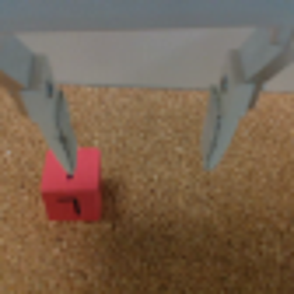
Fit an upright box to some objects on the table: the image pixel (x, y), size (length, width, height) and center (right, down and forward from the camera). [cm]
1. red cube: [64, 197], [3.5, 3.4, 3.5], [-4.7, 2.6, 24.4] cm

